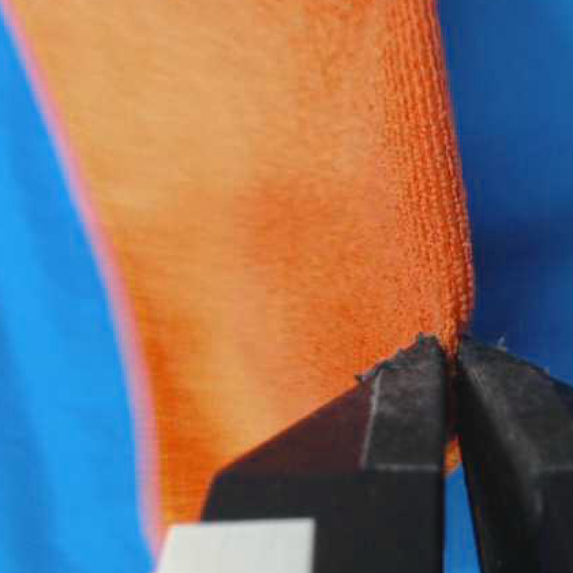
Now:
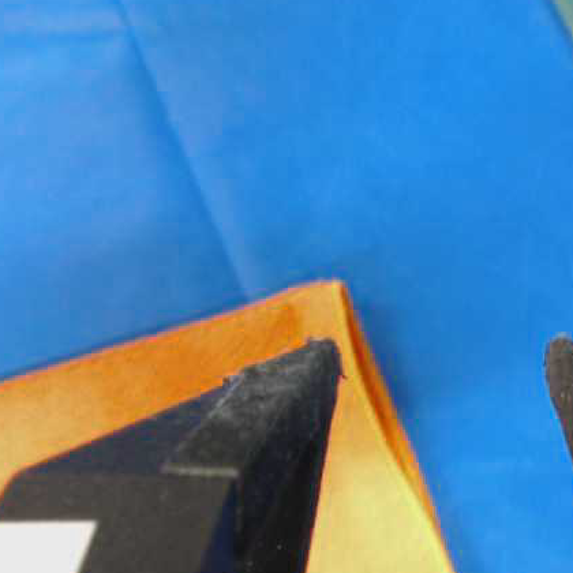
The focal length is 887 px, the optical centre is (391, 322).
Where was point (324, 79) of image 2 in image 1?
out of view
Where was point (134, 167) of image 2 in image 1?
out of view
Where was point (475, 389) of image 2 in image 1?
out of view
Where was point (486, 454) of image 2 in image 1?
out of view
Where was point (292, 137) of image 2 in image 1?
out of view
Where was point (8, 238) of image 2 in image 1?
out of view
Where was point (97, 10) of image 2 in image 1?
out of view
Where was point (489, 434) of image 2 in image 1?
out of view
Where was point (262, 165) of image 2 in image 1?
out of view
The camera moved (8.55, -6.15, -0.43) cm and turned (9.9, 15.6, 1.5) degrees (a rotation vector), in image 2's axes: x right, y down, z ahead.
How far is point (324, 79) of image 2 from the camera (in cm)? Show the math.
In image 1: out of view, so can't triangulate
Estimated depth ≈ 35.4 cm
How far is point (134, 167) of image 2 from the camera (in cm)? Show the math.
In image 1: out of view, so can't triangulate
Estimated depth ≈ 32.9 cm
